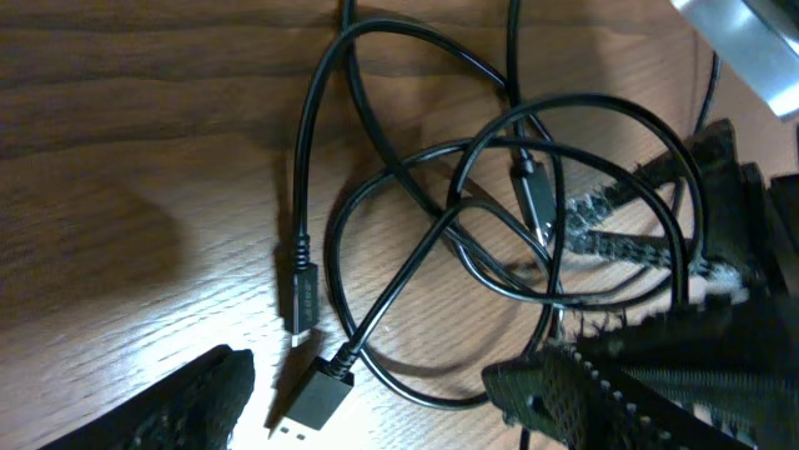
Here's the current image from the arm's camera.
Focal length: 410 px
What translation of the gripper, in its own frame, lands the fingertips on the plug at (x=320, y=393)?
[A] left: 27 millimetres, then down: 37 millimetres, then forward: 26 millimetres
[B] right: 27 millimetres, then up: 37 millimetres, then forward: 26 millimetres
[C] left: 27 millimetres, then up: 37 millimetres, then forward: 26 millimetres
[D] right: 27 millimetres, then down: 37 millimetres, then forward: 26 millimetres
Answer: A
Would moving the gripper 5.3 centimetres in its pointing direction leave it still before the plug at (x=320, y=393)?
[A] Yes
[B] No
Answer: B
